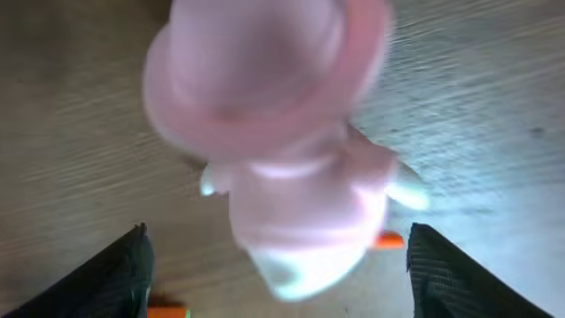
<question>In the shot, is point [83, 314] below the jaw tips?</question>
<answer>yes</answer>
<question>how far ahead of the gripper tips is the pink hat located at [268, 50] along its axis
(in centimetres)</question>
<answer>3.3</answer>
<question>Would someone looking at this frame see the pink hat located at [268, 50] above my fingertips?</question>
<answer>yes</answer>
